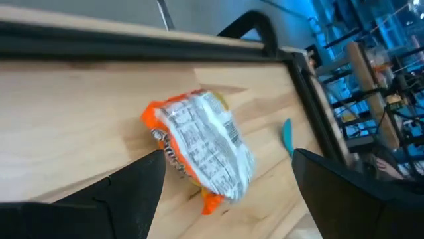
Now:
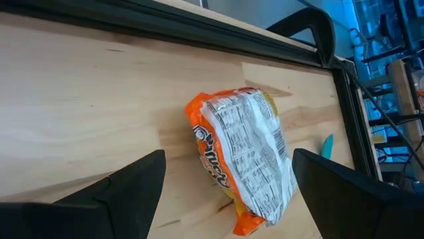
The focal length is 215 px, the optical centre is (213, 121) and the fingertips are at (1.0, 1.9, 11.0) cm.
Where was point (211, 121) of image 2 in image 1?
[165, 123]
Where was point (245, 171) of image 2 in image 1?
[202, 160]
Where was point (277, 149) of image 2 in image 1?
[229, 138]
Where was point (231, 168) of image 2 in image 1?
[188, 159]
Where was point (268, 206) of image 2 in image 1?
[226, 185]
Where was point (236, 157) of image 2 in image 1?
[191, 149]
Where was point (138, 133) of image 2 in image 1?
[105, 143]
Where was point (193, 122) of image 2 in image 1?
[149, 126]
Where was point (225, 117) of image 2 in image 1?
[178, 118]
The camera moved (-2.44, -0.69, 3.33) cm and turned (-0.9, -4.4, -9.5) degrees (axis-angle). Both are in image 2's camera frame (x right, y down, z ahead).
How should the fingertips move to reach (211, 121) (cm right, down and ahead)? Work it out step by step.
Match in image 1: (165, 123)
Lens distortion: small
Corrected for the turn = (165, 123) rotated by (0.9, 4.4, 9.5) degrees = (183, 113)
Parallax in x = 183 − 211 = -28 px
Pixels from centre = 183 − 213 = -30 px
Depth = (focal length × move right − pixels from centre × move ahead) / parallax = (215 × (-2.44) − (-30) × 3.33) / (-28) = (-524.6 − (-99.9)) / (-28) = -424.7 / (-28) = 15.2 cm
Right of the camera = (x − centre x) × depth / focal length = (211 − 213) × 15.2 / 215 = -0.1 cm
Down from the camera = (y − centre y) × depth / focal length = (121 − 121) × 15.2 / 215 = 0.0 cm
From the fingertips = (right, down, depth) − fingertips = (-0.1, 0.0, 15.2) − (1.0, 1.9, 11.0) = (-1.1, -1.9, 4.2) cm
Would the fingertips close on that exact spot? no
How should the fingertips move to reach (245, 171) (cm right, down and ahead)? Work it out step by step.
Match in image 1: (202, 160)
Lens distortion: small
Corrected for the turn = (202, 160) rotated by (0.9, 4.4, 9.5) degrees = (212, 155)
Parallax in x = 212 − 245 = -33 px
Pixels from centre = 212 − 213 = -1 px
Depth = (focal length × move right − pixels from centre × move ahead) / parallax = (215 × (-2.44) − (-1) × 3.33) / (-33) = (-524.6 − (-3.33)) / (-33) = -521.27 / (-33) = 15.8 cm
Right of the camera = (x − centre x) × depth / focal length = (245 − 213) × 15.8 / 215 = 2.4 cm
Down from the camera = (y − centre y) × depth / focal length = (171 − 121) × 15.8 / 215 = 3.7 cm
From the fingertips = (right, down, depth) − fingertips = (2.4, 3.7, 15.8) − (1.0, 1.9, 11.0) = (1.4, 1.8, 4.8) cm
Would the fingertips close on that exact spot? no
